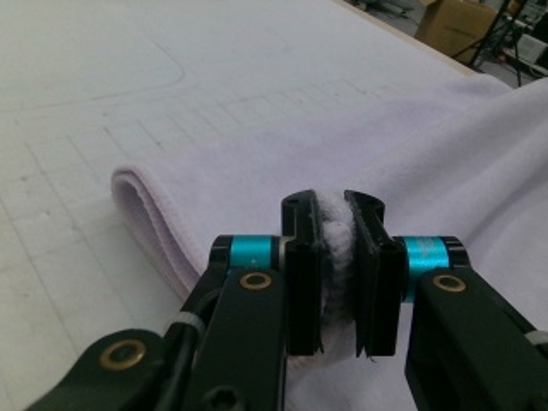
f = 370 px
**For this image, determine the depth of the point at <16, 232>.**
15.7 centimeters

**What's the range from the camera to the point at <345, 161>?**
23.5 centimeters

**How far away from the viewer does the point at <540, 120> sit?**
26.1 centimeters

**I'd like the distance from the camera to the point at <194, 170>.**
19.0 centimeters

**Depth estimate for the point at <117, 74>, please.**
26.3 centimeters

